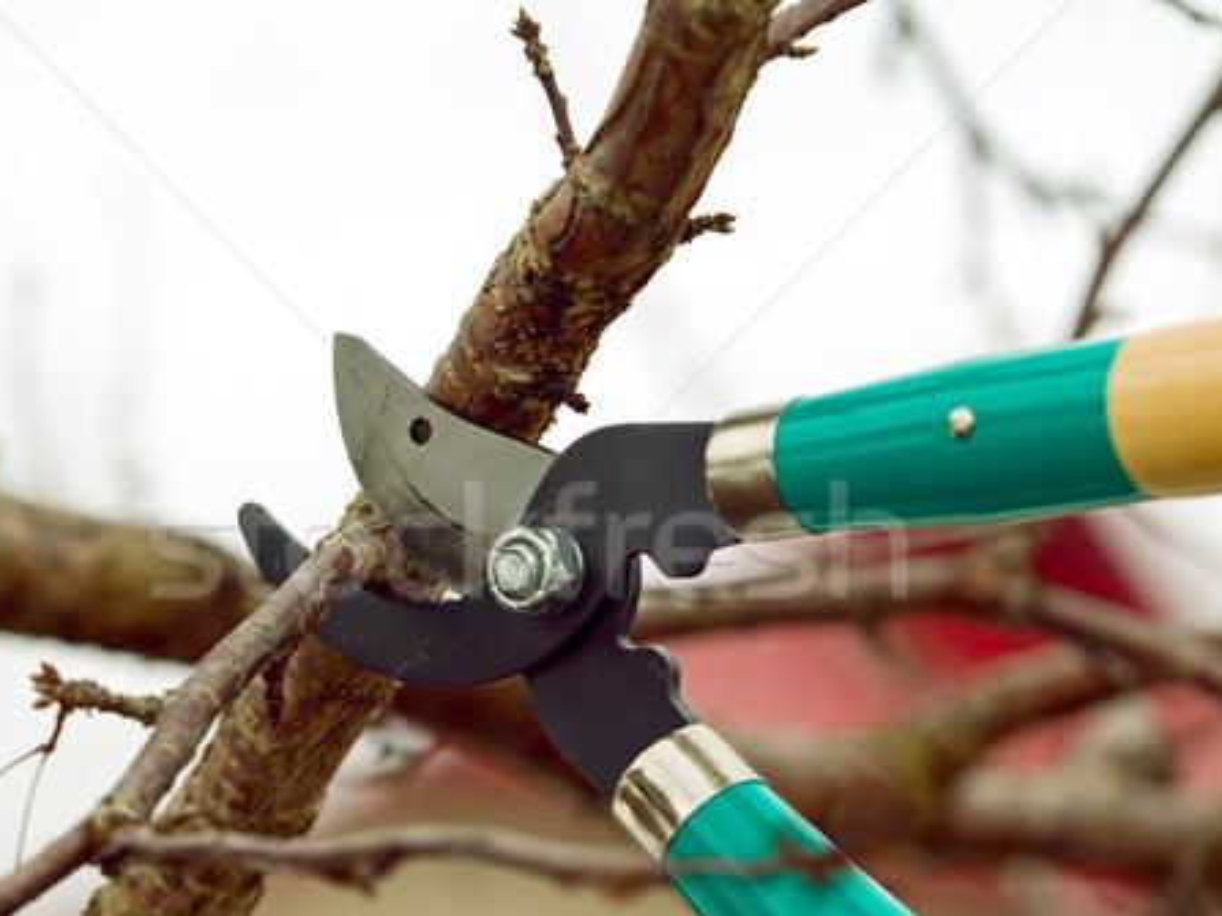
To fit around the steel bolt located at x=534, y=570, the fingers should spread 2.1 cm.
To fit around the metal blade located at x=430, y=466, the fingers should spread 3.0 cm.
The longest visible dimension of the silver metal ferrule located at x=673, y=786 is 2.8 cm.
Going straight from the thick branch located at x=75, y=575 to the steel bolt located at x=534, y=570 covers 24.1 cm.
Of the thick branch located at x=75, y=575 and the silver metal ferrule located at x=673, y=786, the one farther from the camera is the thick branch.
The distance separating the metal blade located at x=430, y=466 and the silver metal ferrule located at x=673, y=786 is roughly 9.0 cm.
